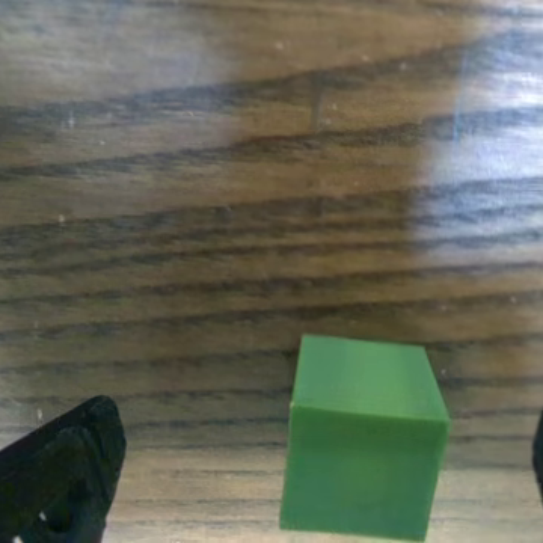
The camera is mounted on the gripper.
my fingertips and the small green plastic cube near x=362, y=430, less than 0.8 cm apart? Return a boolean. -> False
